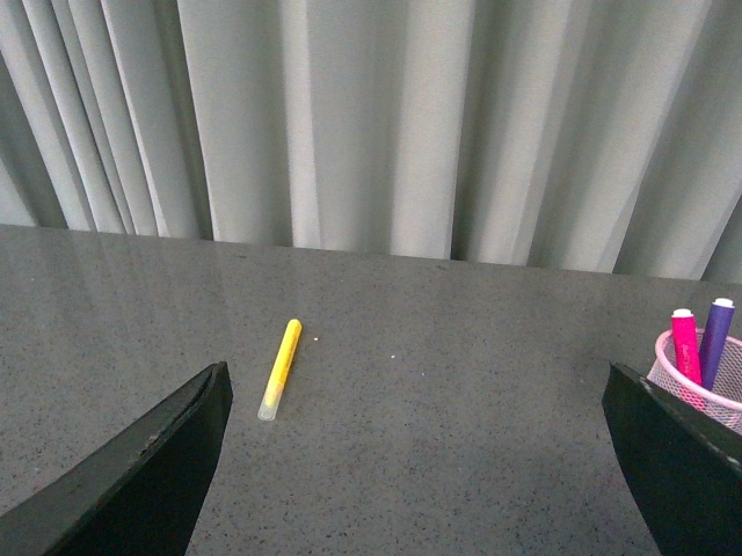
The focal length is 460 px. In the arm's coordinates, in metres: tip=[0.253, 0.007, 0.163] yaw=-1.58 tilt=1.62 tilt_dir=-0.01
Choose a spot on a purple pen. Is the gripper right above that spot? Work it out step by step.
Purple pen: at (722, 309)
Spot straight below the gripper: below the image
Offset right in the image ≈ 0.279 m
Offset up in the image ≈ 0.239 m
Image right, in the arm's axes = (cos(yaw), sin(yaw)) = (cos(-1.58), sin(-1.58)) = (-0.009, -1.000)
Image up, in the arm's axes = (-sin(yaw), cos(yaw)) = (1.000, -0.009)
Move = offset right × image right + offset up × image up = 0.279 × (-0.009, -1.000) + 0.239 × (1.000, -0.009) = (0.236, -0.281) m
Target = tip + move = (0.253, 0.007) + (0.236, -0.281) = (0.489, -0.274) m
Length of the move = √(0.236² + (-0.281)²) = 0.367 m
Lined up (within 0.02 m)? 0.367 ≥ 0.02, so no
